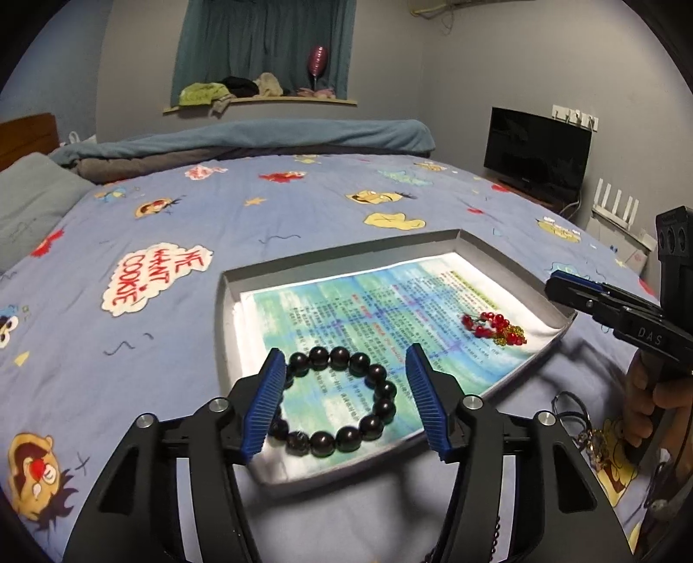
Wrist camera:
The camera is separated from the grey tray located at x=347, y=260 by 11 in.
In camera coordinates, the point at x=206, y=81 has a depth of 65 in.
The camera is separated from the bedsheet located at x=303, y=208 by 18 in.
Between the grey tray located at x=347, y=260 and the television located at x=537, y=156, the distance is 60 in.
In camera coordinates, the television located at x=537, y=156 has a depth of 43 in.
